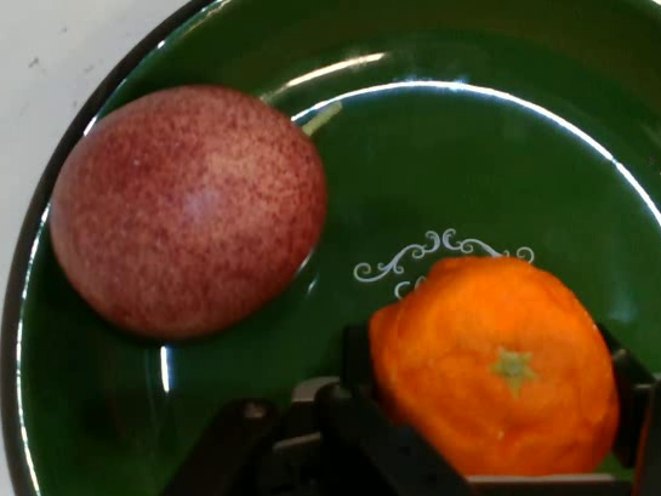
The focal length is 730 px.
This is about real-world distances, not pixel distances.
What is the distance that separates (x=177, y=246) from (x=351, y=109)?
0.088 meters

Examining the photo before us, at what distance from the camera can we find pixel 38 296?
0.184 metres

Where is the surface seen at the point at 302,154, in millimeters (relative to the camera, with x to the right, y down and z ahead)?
(-7, -23, 177)

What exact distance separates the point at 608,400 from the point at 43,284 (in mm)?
134

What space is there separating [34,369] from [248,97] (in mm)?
85

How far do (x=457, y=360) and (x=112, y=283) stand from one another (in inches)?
3.05

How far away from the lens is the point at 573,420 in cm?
14.5

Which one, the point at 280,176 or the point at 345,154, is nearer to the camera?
the point at 280,176

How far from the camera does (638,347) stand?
0.217 metres

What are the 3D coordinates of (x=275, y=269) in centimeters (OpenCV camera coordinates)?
(-1.3, 0.5, 17.2)

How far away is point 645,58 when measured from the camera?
21.8 centimetres

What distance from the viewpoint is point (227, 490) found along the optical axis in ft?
0.363

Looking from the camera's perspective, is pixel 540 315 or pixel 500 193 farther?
pixel 500 193

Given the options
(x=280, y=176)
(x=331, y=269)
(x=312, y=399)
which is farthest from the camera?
(x=331, y=269)

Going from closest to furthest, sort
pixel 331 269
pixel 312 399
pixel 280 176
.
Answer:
pixel 312 399, pixel 280 176, pixel 331 269

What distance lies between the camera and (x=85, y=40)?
0.750 feet

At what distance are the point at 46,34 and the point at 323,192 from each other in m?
0.110

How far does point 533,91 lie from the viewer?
0.228m

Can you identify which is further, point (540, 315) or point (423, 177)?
point (423, 177)

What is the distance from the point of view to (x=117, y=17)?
0.230 m

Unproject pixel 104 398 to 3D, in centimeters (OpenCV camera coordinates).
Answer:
(-6.0, 4.0, 19.8)

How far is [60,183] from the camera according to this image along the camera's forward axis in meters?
0.171

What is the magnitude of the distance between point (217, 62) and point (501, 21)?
0.087 m
